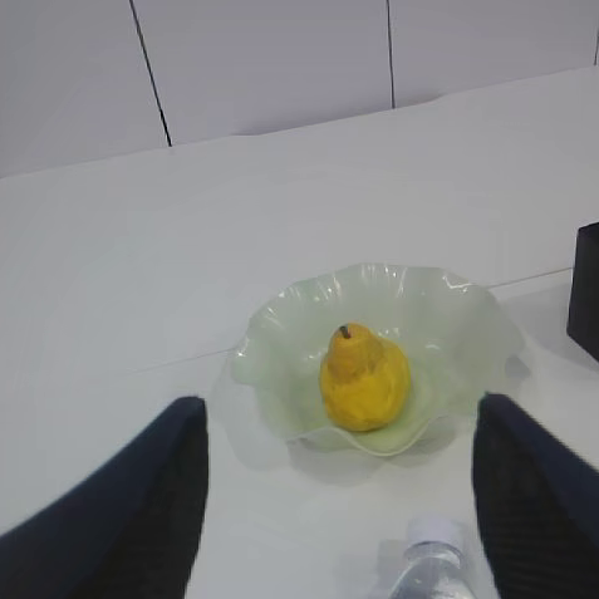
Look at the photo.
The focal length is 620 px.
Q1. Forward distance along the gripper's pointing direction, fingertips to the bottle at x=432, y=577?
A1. ~5.7 in.

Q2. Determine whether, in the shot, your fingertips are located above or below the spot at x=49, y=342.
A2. Below.

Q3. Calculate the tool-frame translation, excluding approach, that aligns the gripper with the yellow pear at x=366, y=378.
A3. 0.9 in right / 5.9 in down.

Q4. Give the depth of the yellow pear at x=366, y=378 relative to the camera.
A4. ~17.1 in.

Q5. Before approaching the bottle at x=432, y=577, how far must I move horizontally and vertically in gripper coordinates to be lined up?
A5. 2.0 in right / 7.4 in down.

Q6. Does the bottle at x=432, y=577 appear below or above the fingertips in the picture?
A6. Below.

